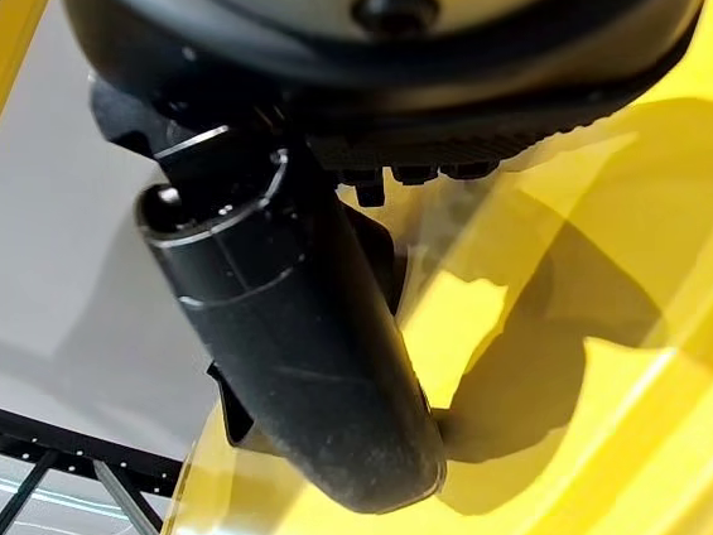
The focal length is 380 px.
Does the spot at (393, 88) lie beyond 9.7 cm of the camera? no
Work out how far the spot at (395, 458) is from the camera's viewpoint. about 7.9 cm
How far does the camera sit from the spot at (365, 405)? about 7.1 cm
